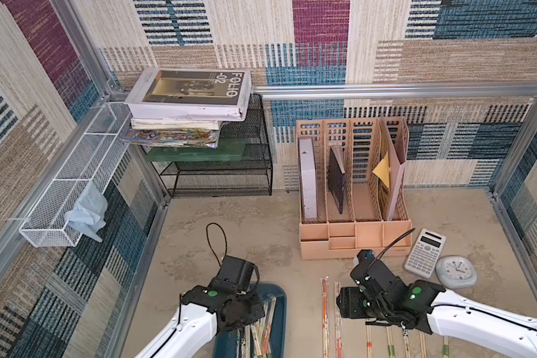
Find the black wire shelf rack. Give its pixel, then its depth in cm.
(239, 165), 118.0 cm
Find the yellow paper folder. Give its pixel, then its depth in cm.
(382, 171), 91.6 cm
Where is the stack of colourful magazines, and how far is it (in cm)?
(209, 137), 81.7 cm
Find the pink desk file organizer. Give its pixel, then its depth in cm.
(353, 194), 120.2 cm
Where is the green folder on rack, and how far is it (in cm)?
(222, 152), 97.0 cm
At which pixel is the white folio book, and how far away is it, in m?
(155, 94), 0.842 m
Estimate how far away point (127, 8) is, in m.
0.806
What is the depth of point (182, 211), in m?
1.205
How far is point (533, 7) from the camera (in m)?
0.823
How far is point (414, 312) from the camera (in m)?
0.576
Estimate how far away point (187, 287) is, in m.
1.012
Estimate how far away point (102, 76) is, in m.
0.903
